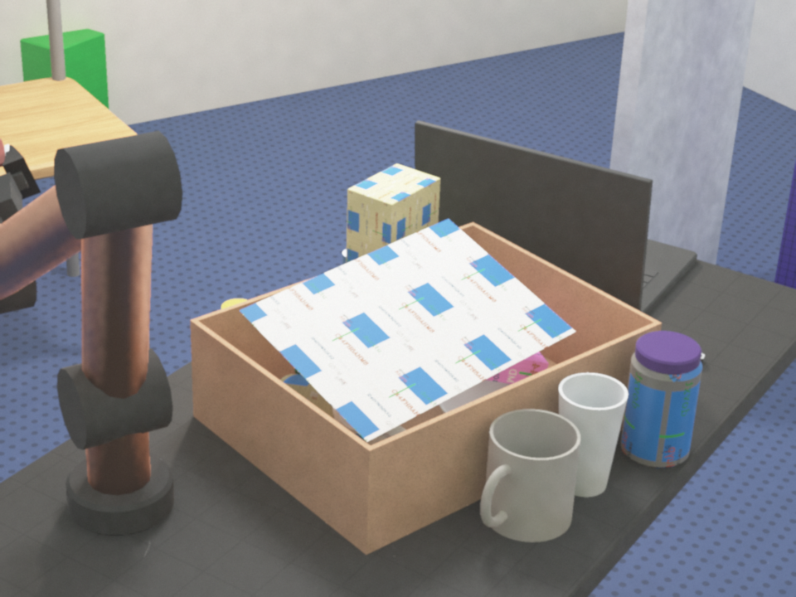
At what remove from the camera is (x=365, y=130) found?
4.206m

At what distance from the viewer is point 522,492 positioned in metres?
1.472

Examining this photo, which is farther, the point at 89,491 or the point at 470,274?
the point at 470,274

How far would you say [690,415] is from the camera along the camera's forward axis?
1.590 metres

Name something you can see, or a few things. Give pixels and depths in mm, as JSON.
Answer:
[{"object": "mug", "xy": [527, 482], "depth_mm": 1465}]

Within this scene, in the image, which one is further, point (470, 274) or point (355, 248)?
point (355, 248)

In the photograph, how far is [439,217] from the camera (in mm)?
1954

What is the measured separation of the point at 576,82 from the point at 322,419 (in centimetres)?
327.1

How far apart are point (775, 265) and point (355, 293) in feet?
7.046

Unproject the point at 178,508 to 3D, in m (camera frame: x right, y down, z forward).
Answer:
(-0.217, 0.208, 1.525)

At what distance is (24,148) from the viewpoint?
9.457 ft

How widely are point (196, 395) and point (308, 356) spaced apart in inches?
6.28

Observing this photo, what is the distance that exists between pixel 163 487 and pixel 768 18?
11.103 feet

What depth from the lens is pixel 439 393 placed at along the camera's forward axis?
1.561 m

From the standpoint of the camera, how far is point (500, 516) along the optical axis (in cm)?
148.8

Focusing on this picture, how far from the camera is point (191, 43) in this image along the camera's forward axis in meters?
4.179

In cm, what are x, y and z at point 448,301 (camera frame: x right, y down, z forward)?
(5.5, 0.3, 166.3)

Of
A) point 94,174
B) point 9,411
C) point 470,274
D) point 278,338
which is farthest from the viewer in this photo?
point 9,411
